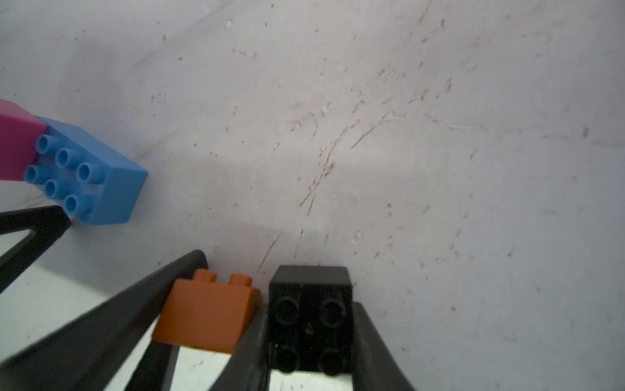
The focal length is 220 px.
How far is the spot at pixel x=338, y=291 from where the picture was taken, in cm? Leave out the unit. 8.0
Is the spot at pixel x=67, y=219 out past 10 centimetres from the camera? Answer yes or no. yes
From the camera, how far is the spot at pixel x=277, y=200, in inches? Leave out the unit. 4.3
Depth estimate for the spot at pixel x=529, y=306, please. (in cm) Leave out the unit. 8.6
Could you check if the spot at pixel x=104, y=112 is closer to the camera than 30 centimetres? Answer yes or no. yes
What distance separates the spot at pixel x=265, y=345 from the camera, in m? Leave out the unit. 0.077
